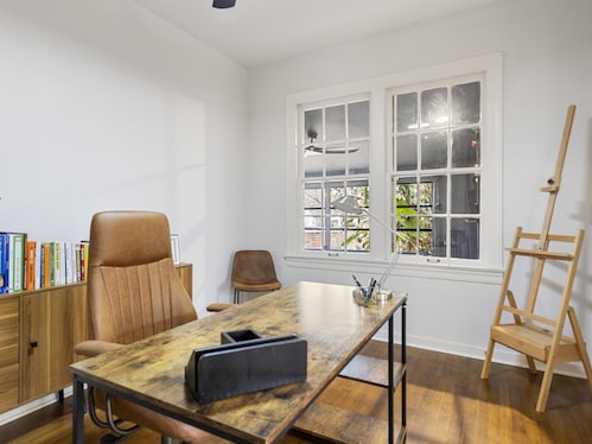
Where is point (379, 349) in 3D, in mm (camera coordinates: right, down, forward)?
(708, 1103, 3254)

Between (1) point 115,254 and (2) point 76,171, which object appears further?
(2) point 76,171

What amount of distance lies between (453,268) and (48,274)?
2991 millimetres

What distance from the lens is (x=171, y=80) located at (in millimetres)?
3116

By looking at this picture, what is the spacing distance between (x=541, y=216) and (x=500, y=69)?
1.19 metres

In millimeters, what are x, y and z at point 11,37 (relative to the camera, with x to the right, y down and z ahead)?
(-1665, -1079, 1990)

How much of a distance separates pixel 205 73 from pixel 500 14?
2553mm

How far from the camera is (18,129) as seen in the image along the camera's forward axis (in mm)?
2028

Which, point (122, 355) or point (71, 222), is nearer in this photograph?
point (122, 355)

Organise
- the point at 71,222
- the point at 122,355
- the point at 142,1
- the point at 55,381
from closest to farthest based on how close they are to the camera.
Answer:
the point at 122,355, the point at 55,381, the point at 71,222, the point at 142,1

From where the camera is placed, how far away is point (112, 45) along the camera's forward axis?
2584 millimetres

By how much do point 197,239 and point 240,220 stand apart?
0.71 metres

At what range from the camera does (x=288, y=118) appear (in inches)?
153

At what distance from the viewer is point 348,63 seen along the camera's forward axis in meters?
3.59

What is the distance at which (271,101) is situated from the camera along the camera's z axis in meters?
3.99

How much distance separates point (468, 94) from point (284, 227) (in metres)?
2.08

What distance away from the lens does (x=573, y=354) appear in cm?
242

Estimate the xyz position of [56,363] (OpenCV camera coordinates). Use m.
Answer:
(-1.32, 0.78, 1.92)

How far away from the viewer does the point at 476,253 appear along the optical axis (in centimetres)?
321

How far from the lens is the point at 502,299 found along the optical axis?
2.75 meters

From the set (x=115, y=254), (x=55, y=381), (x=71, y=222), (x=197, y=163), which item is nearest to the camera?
(x=115, y=254)

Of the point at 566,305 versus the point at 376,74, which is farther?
the point at 376,74

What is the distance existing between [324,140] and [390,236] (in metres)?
1.19
